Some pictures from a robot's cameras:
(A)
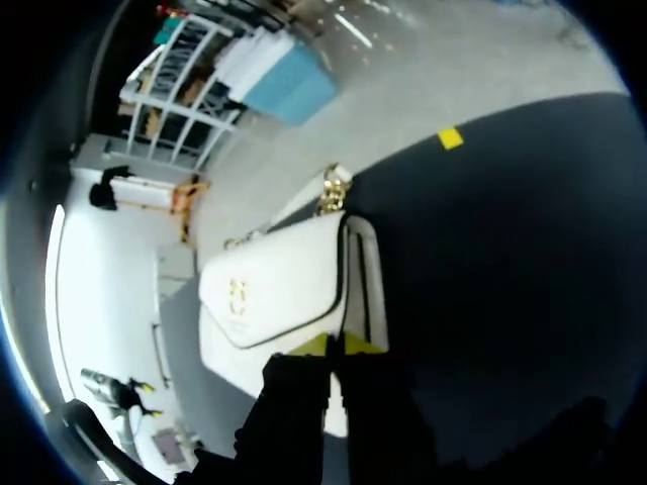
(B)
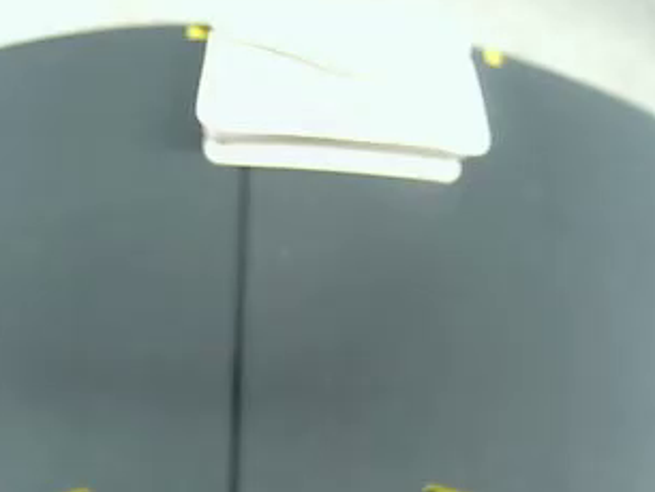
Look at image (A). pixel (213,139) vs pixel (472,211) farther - pixel (213,139)
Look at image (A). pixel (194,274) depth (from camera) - 9 feet
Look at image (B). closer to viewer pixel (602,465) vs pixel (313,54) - pixel (313,54)
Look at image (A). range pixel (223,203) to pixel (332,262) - 8 feet
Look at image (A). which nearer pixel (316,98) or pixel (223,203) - pixel (316,98)
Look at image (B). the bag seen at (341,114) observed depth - 1 foot
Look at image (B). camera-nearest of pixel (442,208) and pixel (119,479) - pixel (119,479)
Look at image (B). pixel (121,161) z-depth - 1 foot
